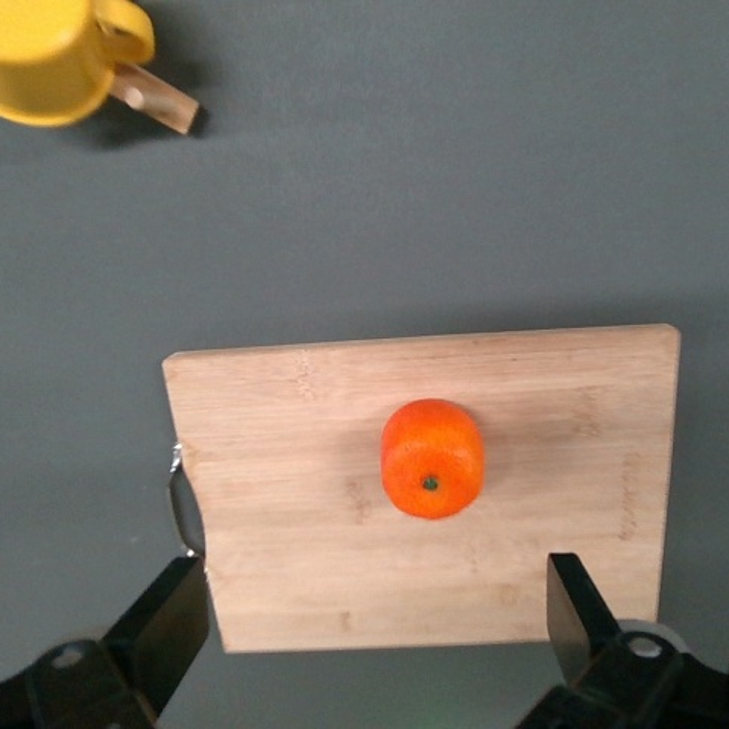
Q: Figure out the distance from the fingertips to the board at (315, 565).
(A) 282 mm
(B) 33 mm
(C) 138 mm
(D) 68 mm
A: A
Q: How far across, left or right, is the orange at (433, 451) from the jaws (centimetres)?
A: 2.0 cm to the right
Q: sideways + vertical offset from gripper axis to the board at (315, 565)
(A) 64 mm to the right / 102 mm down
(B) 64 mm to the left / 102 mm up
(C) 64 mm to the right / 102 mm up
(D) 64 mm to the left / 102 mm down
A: D
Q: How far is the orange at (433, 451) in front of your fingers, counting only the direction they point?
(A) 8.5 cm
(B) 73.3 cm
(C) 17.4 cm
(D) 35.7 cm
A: C
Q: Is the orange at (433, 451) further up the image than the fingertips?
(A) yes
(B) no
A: A
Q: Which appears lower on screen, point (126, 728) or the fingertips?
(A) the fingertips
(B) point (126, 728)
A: B
